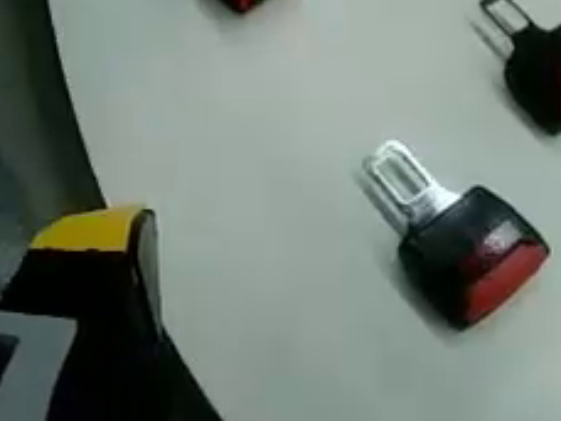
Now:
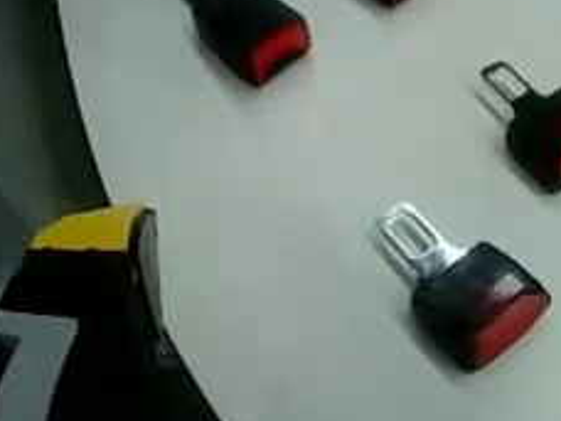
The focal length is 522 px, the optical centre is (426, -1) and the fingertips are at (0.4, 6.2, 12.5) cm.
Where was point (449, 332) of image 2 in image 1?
[439, 284]
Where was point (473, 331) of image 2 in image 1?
[466, 284]
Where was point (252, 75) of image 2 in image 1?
[236, 1]
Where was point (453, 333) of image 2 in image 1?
[444, 286]
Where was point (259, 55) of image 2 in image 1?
out of view
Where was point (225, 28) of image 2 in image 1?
out of view
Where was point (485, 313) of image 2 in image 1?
[479, 265]
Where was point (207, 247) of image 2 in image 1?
[189, 186]
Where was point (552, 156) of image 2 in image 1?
[553, 94]
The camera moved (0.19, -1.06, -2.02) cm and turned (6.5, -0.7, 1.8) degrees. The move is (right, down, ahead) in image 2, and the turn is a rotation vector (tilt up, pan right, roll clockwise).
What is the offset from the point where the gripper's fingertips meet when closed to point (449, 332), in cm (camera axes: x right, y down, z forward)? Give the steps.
Same point in image 1: (439, 284)
Lens distortion: too large to triangulate
Depth by eye ≈ 19.6 cm
Right of the camera ≈ 1.0 cm
Down from the camera ≈ 14.7 cm
Offset = (right, down, depth) - fingertips = (1.0, 14.7, 19.6) - (0.4, 6.2, 12.5) = (0.6, 8.5, 7.1) cm
Between the fingers? no
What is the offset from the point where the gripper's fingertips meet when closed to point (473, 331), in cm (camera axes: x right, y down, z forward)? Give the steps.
Same point in image 1: (466, 284)
Lens distortion: too large to triangulate
Depth by eye ≈ 19.1 cm
Right of the camera ≈ 2.0 cm
Down from the camera ≈ 14.2 cm
Offset = (right, down, depth) - fingertips = (2.0, 14.2, 19.1) - (0.4, 6.2, 12.5) = (1.6, 8.0, 6.6) cm
Between the fingers? no
